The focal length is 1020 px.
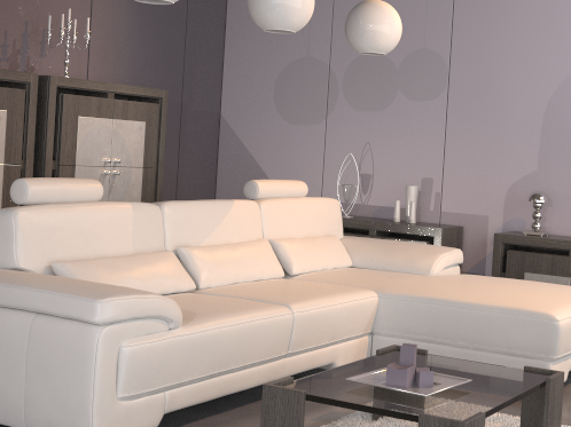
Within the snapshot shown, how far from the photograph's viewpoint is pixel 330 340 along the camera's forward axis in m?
4.44

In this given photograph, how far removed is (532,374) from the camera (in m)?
3.62

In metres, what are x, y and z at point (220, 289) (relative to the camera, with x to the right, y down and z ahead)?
(-0.28, 0.33, 4.50)

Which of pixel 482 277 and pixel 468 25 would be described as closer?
pixel 482 277

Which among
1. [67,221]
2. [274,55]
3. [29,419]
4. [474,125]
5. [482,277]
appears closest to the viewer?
[29,419]

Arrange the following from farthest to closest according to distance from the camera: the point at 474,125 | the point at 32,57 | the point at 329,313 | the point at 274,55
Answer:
1. the point at 274,55
2. the point at 474,125
3. the point at 32,57
4. the point at 329,313

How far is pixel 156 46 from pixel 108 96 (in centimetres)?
104

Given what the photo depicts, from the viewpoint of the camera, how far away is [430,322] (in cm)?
460

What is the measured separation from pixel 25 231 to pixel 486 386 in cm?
176

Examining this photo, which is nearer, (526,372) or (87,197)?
(526,372)

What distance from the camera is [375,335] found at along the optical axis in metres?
4.78

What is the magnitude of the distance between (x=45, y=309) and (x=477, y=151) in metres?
4.29

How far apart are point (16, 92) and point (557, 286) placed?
3.24 meters

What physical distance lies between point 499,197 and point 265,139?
79.2 inches

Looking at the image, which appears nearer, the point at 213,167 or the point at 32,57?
the point at 32,57

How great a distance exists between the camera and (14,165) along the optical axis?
603 centimetres

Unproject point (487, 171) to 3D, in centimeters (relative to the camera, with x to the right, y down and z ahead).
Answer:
(141, -29, 699)

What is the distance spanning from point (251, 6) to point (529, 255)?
110 inches

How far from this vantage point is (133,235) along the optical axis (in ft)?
14.2

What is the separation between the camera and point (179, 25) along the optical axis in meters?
7.74

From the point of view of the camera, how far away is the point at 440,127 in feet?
23.5

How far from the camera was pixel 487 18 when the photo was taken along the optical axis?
22.8 feet

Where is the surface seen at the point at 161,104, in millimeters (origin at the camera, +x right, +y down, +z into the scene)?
(-847, -751, 7070)
